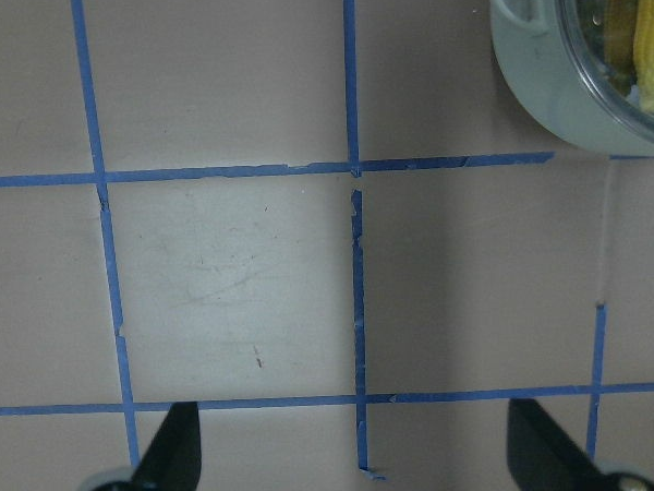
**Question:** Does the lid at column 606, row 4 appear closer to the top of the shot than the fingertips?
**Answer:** Yes.

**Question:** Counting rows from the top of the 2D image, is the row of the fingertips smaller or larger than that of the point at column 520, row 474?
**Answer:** The row number is smaller for the fingertips.

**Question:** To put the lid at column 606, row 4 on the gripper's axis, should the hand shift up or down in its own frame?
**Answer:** Move the gripper up.

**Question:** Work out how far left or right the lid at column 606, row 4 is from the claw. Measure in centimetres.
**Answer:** Looks like 21.5 centimetres right.

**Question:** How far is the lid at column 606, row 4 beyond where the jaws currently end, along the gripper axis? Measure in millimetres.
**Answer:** 257 millimetres more.

